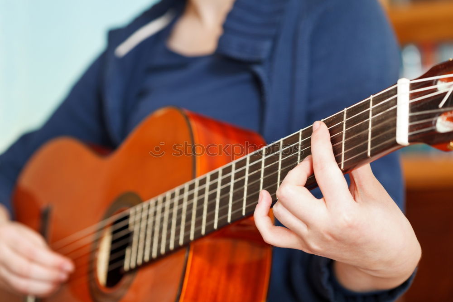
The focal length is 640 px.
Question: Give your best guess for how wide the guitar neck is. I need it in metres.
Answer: That'd be about 0.044 m.

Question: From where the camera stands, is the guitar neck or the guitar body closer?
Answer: The closer one is the guitar neck.

